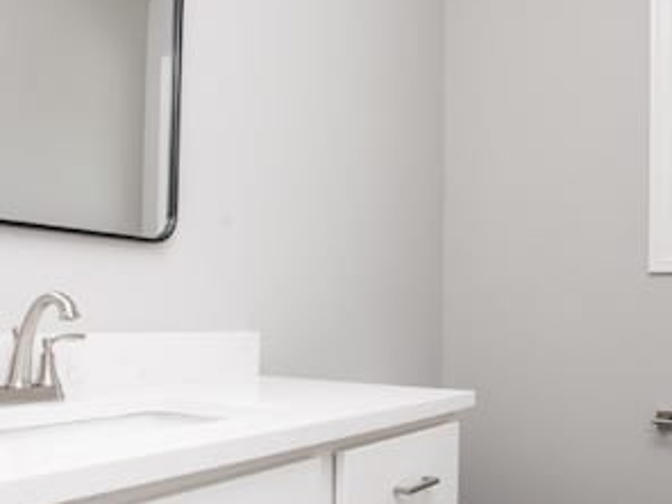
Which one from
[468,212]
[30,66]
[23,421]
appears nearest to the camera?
[23,421]

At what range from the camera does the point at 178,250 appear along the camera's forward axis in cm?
150

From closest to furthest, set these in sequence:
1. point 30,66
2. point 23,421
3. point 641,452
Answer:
point 23,421 < point 30,66 < point 641,452

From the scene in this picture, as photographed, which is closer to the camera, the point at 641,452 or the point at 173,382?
the point at 173,382

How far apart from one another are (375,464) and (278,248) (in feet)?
2.45

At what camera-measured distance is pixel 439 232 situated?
96.1 inches

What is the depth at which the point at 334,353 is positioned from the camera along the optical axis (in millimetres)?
1903

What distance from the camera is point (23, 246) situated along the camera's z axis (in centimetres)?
124

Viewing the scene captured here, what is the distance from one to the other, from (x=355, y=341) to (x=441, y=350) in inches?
21.3

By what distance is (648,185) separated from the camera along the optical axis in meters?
2.09

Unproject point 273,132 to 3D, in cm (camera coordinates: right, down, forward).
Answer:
(-14, -28, 176)

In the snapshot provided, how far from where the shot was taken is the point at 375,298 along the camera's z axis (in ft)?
6.82

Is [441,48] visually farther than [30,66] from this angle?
Yes

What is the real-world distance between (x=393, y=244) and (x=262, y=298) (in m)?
0.62

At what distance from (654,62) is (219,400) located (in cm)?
162

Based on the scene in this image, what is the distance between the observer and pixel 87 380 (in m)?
1.26

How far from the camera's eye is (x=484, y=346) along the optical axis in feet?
7.66

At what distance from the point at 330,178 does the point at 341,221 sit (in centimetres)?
12

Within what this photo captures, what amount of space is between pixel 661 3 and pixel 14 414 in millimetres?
1983

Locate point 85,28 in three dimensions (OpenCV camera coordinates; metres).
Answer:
(-0.46, -0.40, 1.39)

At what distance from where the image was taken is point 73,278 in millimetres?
1312

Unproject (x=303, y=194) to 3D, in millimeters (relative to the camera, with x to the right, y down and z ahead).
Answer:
(-79, -138, 1833)
